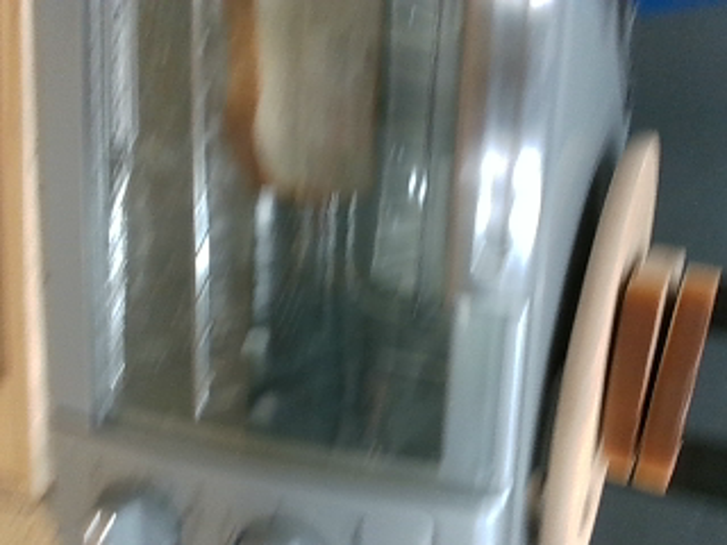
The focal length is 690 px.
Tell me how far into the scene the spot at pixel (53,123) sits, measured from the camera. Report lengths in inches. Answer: 10.1 inches
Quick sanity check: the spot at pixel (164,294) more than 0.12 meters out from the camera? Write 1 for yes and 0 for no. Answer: 1
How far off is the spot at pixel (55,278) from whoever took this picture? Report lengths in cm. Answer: 26.9 centimeters
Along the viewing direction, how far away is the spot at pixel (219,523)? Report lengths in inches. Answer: 10.1 inches
